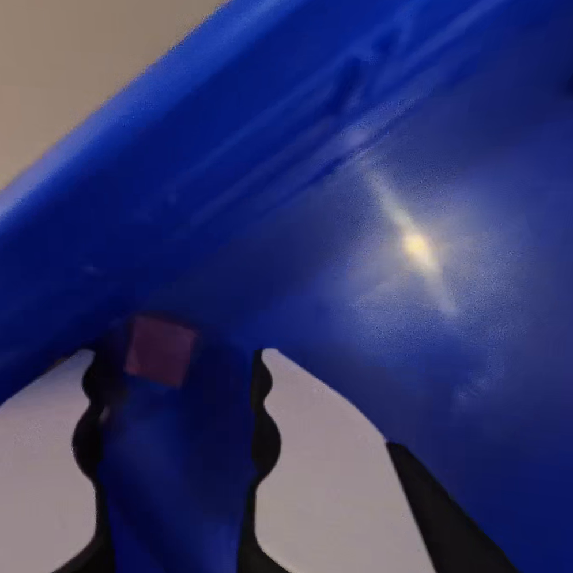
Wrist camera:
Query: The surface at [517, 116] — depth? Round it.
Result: 7 inches.
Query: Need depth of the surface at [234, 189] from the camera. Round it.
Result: 5 inches.
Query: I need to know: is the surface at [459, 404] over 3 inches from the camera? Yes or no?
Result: Yes.
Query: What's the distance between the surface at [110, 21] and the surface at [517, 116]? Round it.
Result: 5 inches.
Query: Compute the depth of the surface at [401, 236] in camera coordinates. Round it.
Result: 7 inches.
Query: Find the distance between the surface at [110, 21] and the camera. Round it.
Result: 6 inches.
